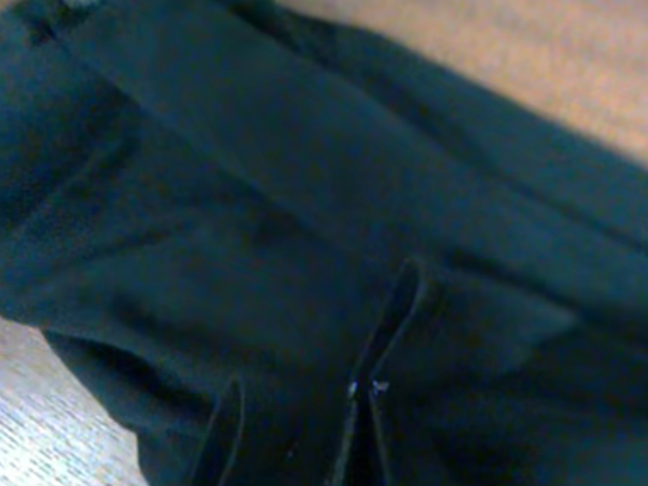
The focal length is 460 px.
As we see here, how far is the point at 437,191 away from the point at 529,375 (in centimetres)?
6.9

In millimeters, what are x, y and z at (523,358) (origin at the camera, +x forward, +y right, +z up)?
(145, 66, -38)

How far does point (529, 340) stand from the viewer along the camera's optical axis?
146 mm

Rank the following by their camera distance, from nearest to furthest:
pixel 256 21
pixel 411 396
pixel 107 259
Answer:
1. pixel 411 396
2. pixel 107 259
3. pixel 256 21

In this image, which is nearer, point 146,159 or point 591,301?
point 591,301

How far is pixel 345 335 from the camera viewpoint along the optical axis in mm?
154

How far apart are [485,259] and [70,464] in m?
0.17

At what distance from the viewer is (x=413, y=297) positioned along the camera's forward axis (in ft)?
0.50

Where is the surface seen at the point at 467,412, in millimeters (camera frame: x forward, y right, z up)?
(142, 46, -54)

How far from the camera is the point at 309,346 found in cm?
15.4

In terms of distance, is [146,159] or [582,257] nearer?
[582,257]

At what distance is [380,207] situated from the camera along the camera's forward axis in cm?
16.2

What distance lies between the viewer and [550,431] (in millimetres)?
138

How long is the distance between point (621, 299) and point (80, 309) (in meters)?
0.19

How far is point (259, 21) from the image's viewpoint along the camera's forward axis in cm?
19.3

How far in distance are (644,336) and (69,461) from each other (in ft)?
0.69

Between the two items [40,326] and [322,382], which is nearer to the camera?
[322,382]

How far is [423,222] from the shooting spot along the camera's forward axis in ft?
0.52

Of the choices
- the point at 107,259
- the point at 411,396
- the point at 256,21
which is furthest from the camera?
the point at 256,21

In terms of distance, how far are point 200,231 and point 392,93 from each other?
99mm

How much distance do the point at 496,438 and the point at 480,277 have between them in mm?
52

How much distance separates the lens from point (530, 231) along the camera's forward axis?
0.511 feet

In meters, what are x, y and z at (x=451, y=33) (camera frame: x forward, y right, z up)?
(0.206, 0.060, 0.098)
